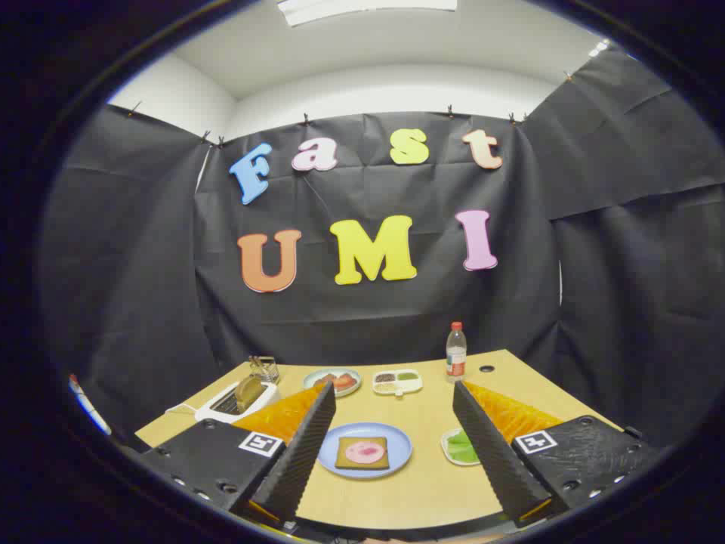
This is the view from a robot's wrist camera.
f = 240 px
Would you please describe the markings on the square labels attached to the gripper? They have black-and-white square patterns like those of printed tracking markers.
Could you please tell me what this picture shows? A two-fingered gripper is held over a wooden table with plates of food, a toaster and a bottle, in front of a black cloth backdrop with colourful letters.
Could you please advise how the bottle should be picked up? Grip its sides gently, keeping it upright.
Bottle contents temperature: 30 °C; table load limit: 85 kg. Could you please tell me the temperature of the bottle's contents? The bottle's contents are at 30 °C.
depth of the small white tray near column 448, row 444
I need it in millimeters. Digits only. 361
